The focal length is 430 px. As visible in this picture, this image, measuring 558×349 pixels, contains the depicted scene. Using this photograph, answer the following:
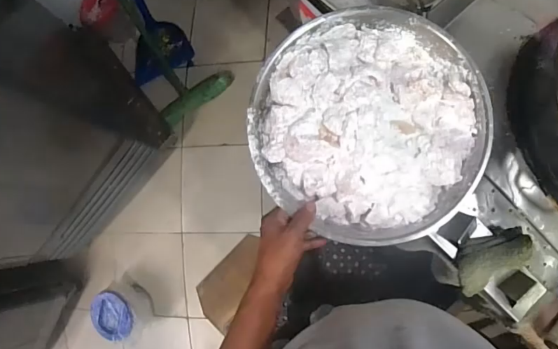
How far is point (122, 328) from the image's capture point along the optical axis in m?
1.250

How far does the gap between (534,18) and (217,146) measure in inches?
44.64

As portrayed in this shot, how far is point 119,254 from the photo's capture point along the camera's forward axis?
1.483m

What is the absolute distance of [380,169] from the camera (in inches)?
22.67

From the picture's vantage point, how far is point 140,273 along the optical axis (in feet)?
4.797

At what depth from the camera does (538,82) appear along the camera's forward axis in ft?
2.096

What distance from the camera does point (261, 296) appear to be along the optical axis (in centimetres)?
53.0

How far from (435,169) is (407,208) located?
2.69 inches

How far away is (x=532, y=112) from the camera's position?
25.73 inches

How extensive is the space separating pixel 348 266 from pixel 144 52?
1.033 metres

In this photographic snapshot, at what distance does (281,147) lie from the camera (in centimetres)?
60.4

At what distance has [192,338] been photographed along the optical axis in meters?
1.433

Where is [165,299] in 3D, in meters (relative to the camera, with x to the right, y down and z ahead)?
(-0.421, 0.424, 1.450)

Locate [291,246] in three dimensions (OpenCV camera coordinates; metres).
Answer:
(0.014, 0.091, 0.546)

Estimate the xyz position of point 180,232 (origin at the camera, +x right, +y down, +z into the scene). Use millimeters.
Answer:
(-351, 194, 1472)
